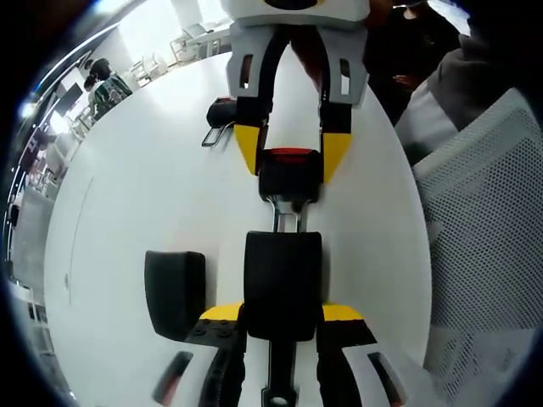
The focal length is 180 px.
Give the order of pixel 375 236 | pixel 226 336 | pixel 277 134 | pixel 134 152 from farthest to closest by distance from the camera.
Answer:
pixel 134 152 > pixel 277 134 > pixel 375 236 > pixel 226 336

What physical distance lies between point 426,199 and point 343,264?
0.401 ft

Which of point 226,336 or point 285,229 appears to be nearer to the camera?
point 226,336

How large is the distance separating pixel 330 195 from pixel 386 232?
0.194ft

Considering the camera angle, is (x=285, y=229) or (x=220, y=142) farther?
(x=220, y=142)

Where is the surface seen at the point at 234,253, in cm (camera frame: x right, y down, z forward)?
(-3.7, 2.9, 13.9)

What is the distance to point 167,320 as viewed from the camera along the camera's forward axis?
0.100 m

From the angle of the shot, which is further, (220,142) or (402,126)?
(402,126)

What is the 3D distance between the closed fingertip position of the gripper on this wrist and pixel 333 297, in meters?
0.037

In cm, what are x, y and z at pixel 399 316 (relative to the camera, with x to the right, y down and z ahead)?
(9.8, 8.2, 10.8)

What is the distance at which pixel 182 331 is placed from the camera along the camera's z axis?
0.099 metres

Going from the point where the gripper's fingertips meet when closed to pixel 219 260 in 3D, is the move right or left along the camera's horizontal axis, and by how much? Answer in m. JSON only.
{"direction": "left", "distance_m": 0.053}

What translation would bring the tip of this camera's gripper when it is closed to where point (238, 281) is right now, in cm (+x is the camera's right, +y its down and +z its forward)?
(-3.6, -0.9, 1.5)

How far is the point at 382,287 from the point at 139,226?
24.5cm

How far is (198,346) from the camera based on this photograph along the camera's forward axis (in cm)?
5.7

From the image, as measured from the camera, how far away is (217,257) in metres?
0.139

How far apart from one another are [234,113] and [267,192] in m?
0.115

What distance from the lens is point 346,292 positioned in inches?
4.77

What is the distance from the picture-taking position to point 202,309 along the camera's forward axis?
117 millimetres

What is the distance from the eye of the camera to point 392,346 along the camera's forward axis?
9.9 cm

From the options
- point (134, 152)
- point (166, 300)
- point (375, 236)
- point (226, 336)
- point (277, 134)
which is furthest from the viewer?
point (134, 152)

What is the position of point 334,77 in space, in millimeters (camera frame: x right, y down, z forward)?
(36, -92, 88)

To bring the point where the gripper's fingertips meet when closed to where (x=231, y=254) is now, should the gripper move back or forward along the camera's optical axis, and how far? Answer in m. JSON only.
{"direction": "forward", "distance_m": 0.023}

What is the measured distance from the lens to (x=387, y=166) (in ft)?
0.511

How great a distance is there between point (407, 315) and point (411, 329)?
0.66 inches

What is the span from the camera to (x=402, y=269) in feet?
0.399

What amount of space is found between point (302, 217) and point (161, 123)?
274 mm
